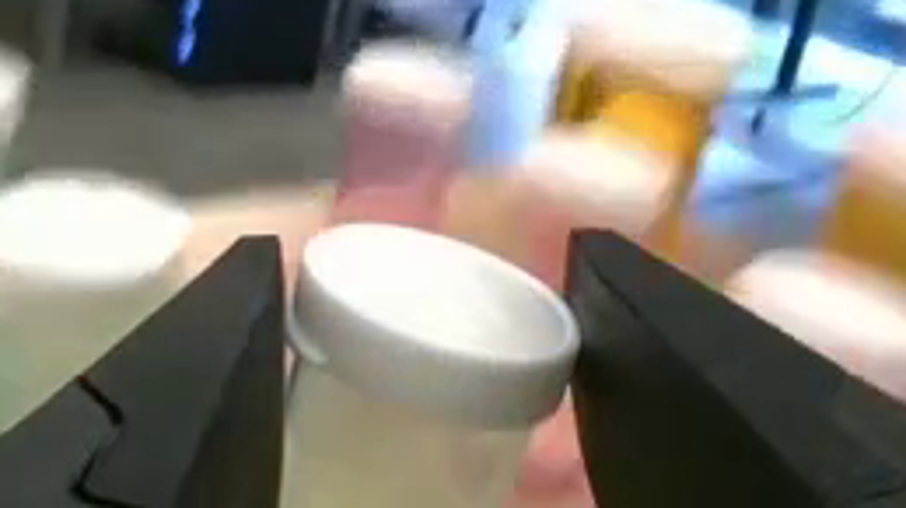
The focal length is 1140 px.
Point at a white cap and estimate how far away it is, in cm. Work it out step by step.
Position in the image: (425, 320)
Edges: (297, 279), (573, 371)
Apparent span = sqrt((573 - 297)^2 + (371 - 279)^2) = 291 px
Physical span ≈ 2.4 cm
Distance = focal length * physical span / apparent span = 1140 * 2.4 / 291 = 9.4 cm
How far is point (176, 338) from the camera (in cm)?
8.2
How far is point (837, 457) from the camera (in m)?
0.06
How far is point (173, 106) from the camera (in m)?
3.22
